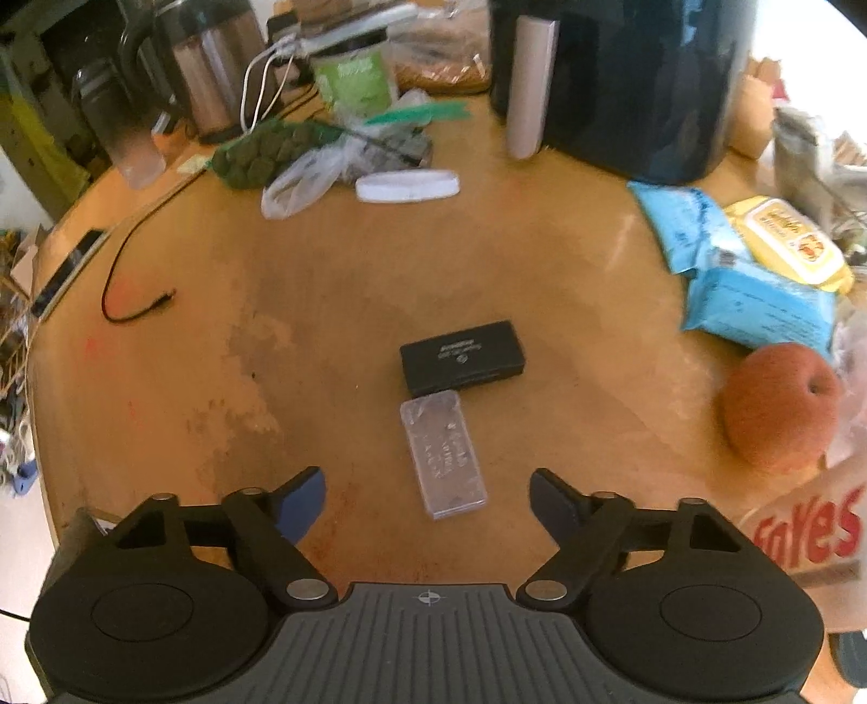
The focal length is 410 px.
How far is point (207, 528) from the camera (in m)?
0.075
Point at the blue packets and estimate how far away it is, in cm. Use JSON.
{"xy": [753, 302], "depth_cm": 20.6}
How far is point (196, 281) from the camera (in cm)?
32.1
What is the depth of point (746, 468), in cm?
18.9
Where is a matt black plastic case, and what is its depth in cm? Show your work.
Location: (463, 357)
Opposite edges: (404, 374), (521, 345)
Apparent span = √((521 - 404)² + (374 - 345)²) = 121 px
Actual span ≈ 7.0 cm
Depth = focal length × actual span / apparent span = 410 × 7.0 / 121 = 23.7 cm
